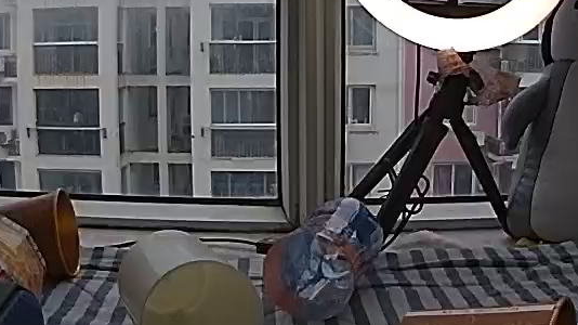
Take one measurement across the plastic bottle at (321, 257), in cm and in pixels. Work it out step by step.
True size: about 5.9 cm
Opposite edges: (299, 228), (351, 296)
Size in the image = sqrt((351 - 299)^2 + (296 - 228)^2) = 86 px
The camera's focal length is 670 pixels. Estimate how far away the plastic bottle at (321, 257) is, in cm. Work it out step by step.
Depth = focal length * true size / size in the image = 670 * 5.9 / 86 = 46.0 cm
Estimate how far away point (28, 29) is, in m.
0.73
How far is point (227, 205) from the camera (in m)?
0.75
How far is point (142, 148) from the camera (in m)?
0.75
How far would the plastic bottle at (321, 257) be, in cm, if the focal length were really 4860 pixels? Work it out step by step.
Depth = focal length * true size / size in the image = 4860 * 5.9 / 86 = 333.4 cm
